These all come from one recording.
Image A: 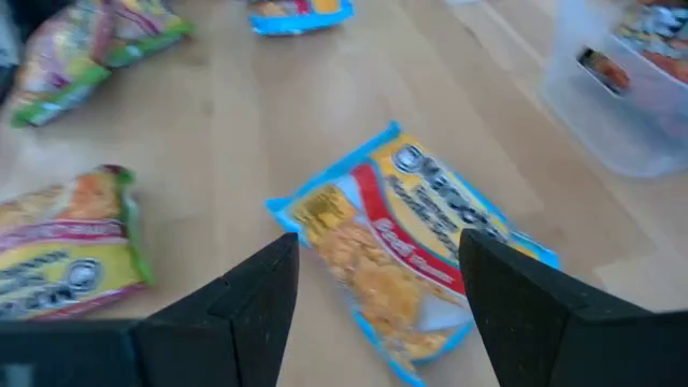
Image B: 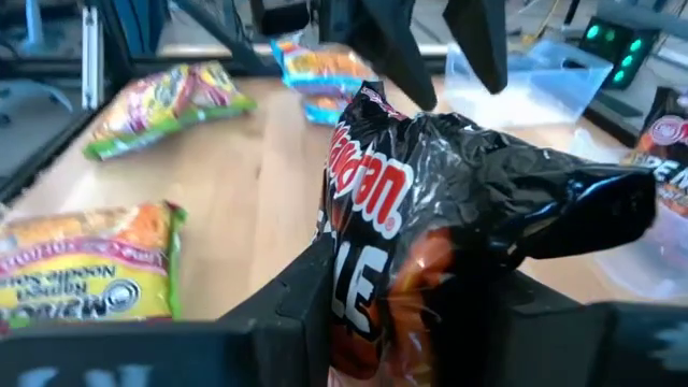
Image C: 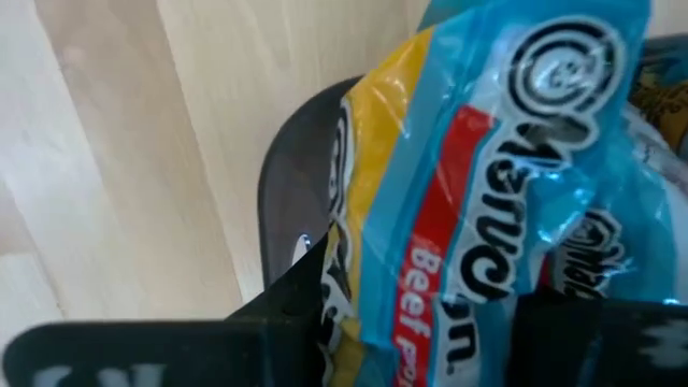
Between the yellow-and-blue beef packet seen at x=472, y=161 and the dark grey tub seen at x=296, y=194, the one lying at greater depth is the dark grey tub.
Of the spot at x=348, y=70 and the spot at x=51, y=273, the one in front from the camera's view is the spot at x=348, y=70.
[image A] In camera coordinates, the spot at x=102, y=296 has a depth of eight inches.
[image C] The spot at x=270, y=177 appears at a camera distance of six inches.
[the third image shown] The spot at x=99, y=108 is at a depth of six inches.
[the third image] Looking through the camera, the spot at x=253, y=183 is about six inches away.
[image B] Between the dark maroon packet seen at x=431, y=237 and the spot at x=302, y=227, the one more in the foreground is the dark maroon packet seen at x=431, y=237.
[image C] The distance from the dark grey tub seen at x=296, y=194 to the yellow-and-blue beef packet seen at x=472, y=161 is four inches.
